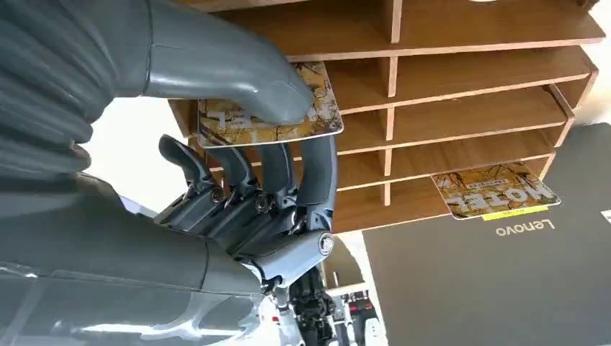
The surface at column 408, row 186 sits 22.0 cm from the camera.
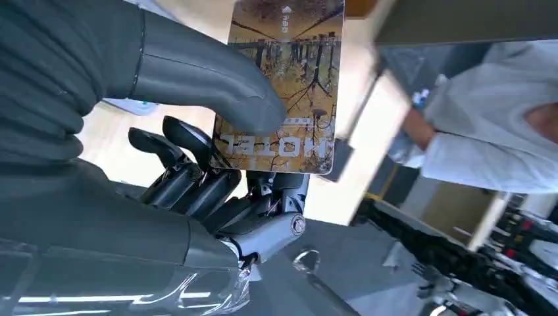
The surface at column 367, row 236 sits 263.9 cm from the camera.
